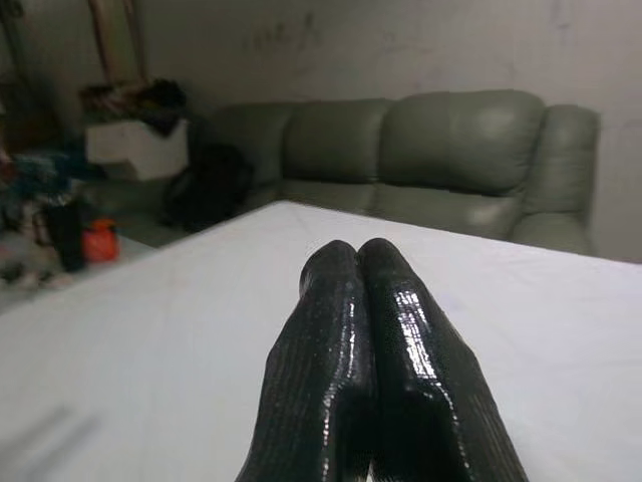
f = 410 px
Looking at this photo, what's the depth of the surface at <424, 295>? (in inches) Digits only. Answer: 2.8
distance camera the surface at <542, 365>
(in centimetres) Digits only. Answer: 36.9
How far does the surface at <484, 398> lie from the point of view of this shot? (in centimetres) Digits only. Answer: 6.1
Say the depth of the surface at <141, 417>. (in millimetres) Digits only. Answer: 318
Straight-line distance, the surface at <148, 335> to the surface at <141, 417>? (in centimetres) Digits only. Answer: 11.8
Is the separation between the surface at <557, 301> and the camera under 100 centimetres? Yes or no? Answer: yes
